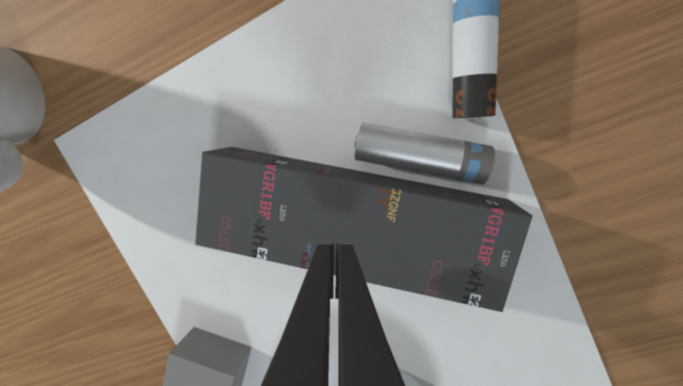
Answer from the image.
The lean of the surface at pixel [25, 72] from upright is 7°.
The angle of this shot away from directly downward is 14°.
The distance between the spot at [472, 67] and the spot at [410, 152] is 1.9 in.
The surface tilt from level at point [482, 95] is 8°.
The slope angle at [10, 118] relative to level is 85°.
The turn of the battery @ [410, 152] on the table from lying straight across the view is 10°.
